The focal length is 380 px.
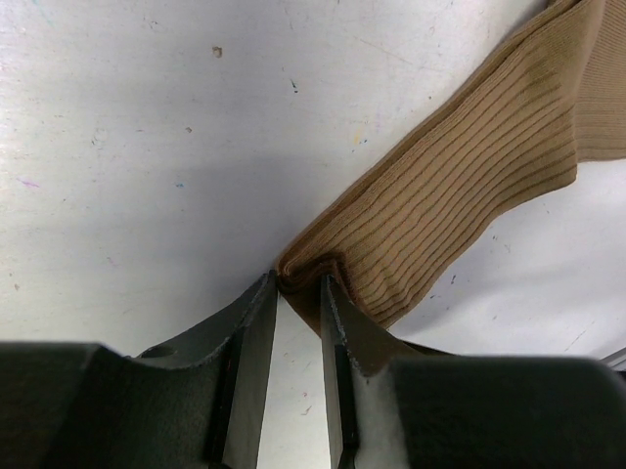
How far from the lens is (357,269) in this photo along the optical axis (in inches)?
6.48

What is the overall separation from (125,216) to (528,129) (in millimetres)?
171

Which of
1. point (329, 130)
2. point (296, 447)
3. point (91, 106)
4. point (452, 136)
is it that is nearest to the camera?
point (91, 106)

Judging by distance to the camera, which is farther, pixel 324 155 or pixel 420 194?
pixel 420 194

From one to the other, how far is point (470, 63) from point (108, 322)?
16.4 centimetres

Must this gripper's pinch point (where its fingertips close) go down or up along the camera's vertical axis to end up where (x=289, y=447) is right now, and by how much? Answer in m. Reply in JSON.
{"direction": "down", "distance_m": 0.103}

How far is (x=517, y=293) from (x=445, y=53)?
7.42 inches

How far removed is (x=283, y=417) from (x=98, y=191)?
0.492 ft

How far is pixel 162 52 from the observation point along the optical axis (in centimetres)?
9.9

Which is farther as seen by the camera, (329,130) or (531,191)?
(531,191)

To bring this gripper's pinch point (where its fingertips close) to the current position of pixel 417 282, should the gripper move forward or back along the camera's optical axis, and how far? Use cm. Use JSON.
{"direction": "forward", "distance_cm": 3.7}

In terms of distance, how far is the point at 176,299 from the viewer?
13.6cm

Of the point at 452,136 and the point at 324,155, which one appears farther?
the point at 452,136

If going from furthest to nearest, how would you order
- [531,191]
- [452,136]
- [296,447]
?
[296,447]
[531,191]
[452,136]

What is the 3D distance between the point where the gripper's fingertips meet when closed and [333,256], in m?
0.019

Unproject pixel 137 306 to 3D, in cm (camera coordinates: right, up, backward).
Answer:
(-5.9, -2.4, -13.0)

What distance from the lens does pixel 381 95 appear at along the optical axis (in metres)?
0.137

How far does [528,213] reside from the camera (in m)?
0.221

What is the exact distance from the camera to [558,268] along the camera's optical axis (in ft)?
0.904

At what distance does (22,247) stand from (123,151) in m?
0.039

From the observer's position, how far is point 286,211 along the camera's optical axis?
0.461 feet

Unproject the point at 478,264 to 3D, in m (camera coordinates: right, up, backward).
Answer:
(0.097, -0.016, -0.222)

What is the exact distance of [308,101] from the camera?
0.124 m

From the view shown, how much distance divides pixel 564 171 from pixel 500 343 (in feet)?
0.499

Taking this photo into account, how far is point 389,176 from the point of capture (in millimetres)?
152

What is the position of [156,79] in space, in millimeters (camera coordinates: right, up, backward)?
(-41, 42, -101)

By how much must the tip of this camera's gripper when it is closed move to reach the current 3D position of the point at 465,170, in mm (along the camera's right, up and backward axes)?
(74, 47, -19)
